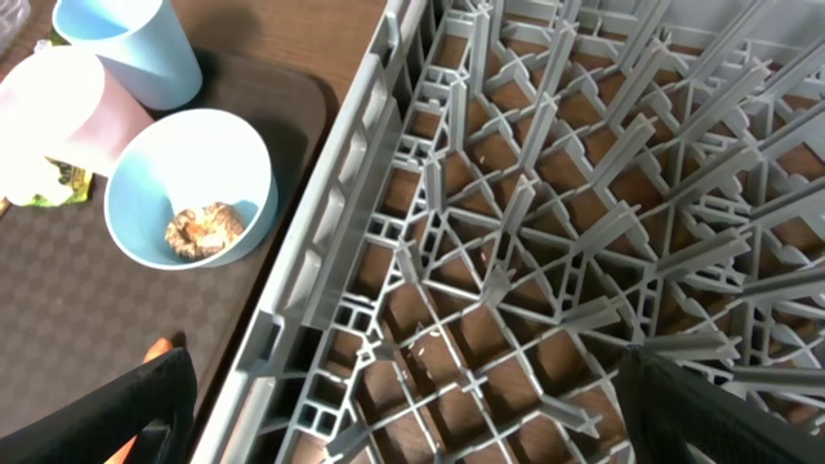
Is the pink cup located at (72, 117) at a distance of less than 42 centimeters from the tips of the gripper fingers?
yep
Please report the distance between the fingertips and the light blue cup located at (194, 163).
approx 29.8 centimeters
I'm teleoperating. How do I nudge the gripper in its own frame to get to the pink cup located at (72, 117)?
left by 22.7 centimeters, up by 2.4 centimeters and forward by 21.1 centimeters
